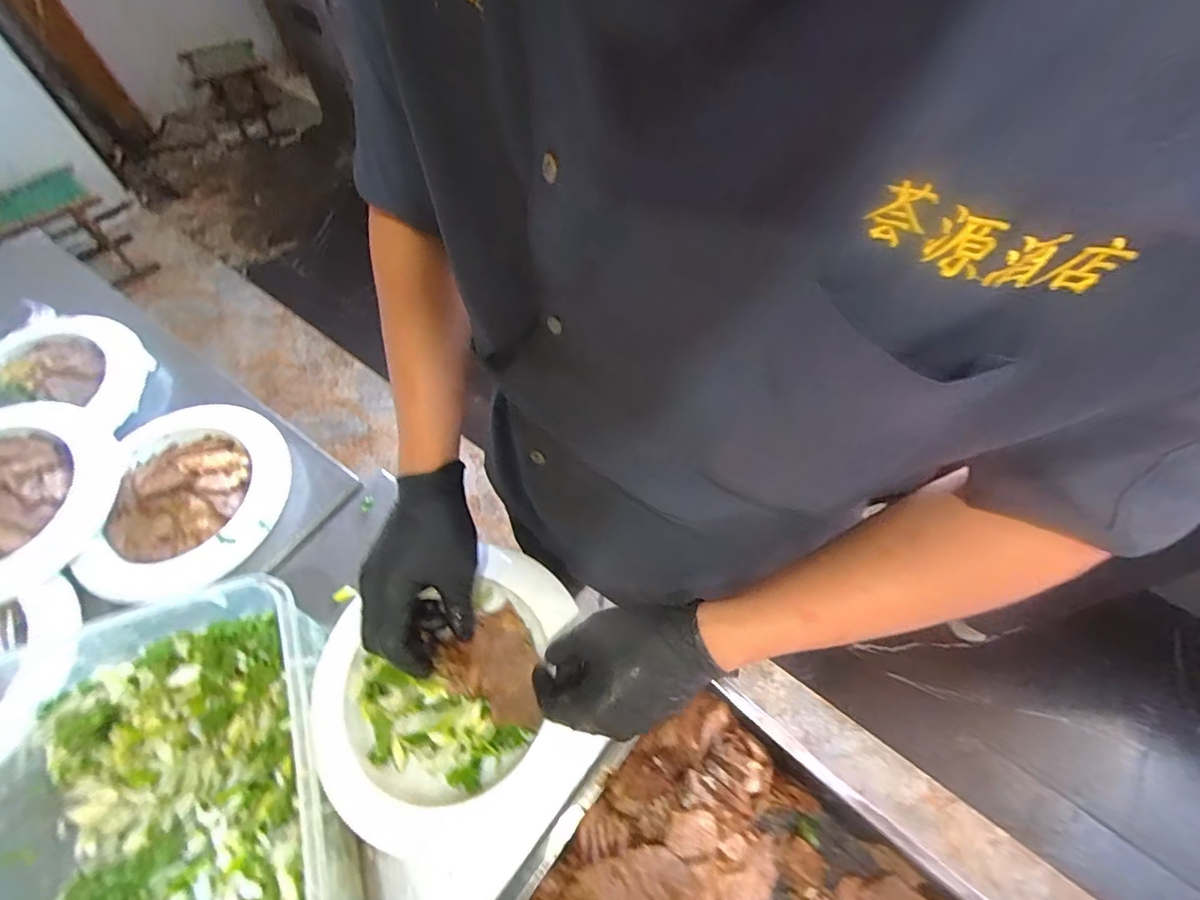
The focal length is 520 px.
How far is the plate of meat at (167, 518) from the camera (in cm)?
55.8
